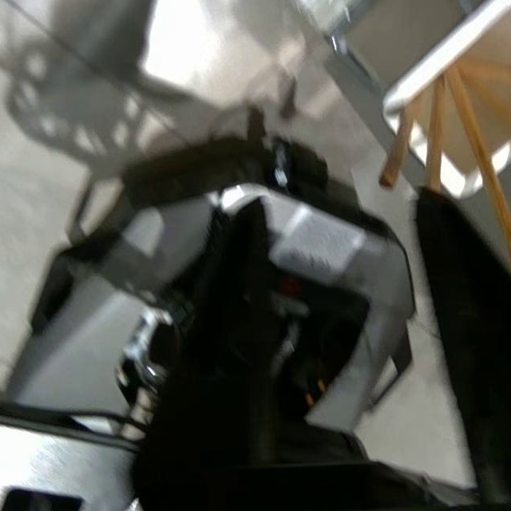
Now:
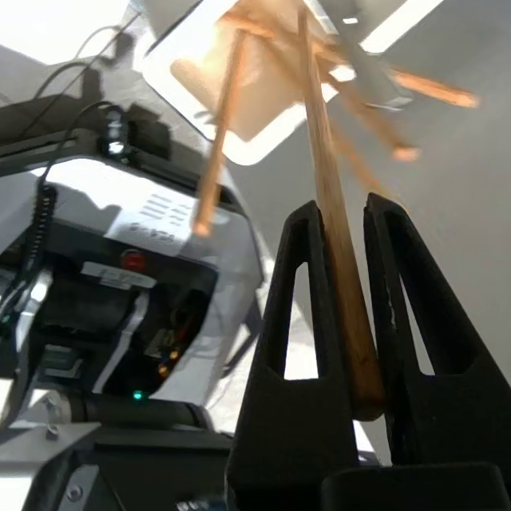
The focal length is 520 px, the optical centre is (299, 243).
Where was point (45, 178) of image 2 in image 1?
[219, 205]
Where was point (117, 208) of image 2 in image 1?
[280, 235]
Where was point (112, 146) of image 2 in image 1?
[278, 173]
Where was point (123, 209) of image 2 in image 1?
[285, 236]
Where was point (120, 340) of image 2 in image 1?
[273, 366]
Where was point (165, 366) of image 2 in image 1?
[312, 396]
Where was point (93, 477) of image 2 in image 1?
hidden
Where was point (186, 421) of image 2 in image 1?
[340, 445]
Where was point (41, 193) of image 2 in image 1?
[215, 219]
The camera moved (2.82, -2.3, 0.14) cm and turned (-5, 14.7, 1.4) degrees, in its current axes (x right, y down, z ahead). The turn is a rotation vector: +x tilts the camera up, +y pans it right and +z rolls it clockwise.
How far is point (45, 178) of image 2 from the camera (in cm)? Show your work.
Same point in image 1: (219, 205)
Lens distortion: small
Without the rotation = (219, 205) rotated by (5, -14.7, -1.4) degrees = (70, 158)
Parallax in x = 70 - 45 = 25 px
Pixels from centre = 70 - 299 = -229 px
Depth = (focal length × move right - pixels from centre × move ahead) / parallax = (520 × 2.82 - (-229) × 0.14) / 25 = (1466.4 - (-32.06)) / 25 = 1498.46 / 25 = 59.9 cm
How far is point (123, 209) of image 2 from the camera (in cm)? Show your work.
Same point in image 1: (285, 236)
Lens distortion: small
Without the rotation = (285, 236) rotated by (5, -14.7, -1.4) degrees = (146, 191)
Parallax in x = 146 - 123 = 23 px
Pixels from centre = 146 - 299 = -153 px
Depth = (focal length × move right - pixels from centre × move ahead) / parallax = (520 × 2.82 - (-153) × 0.14) / 23 = (1466.4 - (-21.42)) / 23 = 1487.82 / 23 = 64.7 cm
